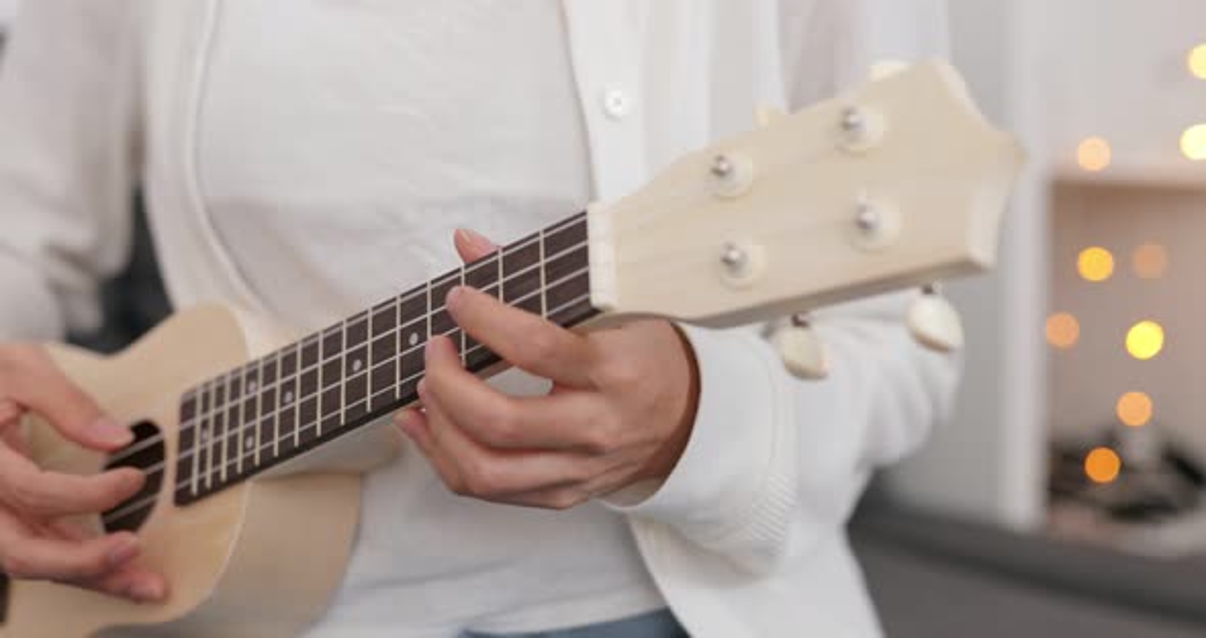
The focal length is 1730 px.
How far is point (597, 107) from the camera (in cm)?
66.5
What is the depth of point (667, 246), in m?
0.561
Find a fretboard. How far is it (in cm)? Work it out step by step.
Location: (364, 362)
Endpoints: (176, 465), (585, 248)
Span in the image = √((585 - 176)² + (465 - 248)²) = 463 px
Physical span ≈ 17.6 cm
Distance from the camera = focal length × physical span / span in the image = 1730 × 17.6 / 463 = 65.8 cm
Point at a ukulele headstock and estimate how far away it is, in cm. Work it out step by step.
Location: (814, 209)
Endpoints: (593, 275), (1018, 148)
Span in the image = √((1018 - 593)² + (275 - 148)²) = 444 px
Physical span ≈ 13.6 cm
Distance from the camera = focal length × physical span / span in the image = 1730 × 13.6 / 444 = 53.0 cm
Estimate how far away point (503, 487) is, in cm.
58.9
